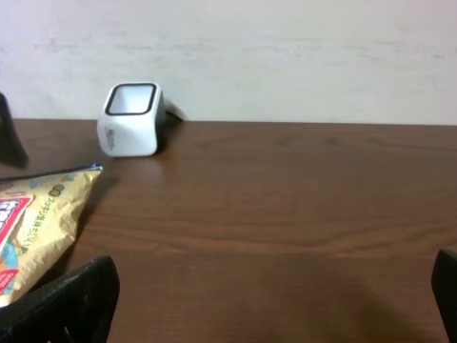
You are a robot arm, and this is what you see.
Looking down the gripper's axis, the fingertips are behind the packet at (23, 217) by 7 inches.
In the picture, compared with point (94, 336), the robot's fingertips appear higher.
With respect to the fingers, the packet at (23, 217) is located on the left.
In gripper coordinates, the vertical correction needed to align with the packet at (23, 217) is 4 inches down.
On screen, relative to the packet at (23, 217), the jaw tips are lower.
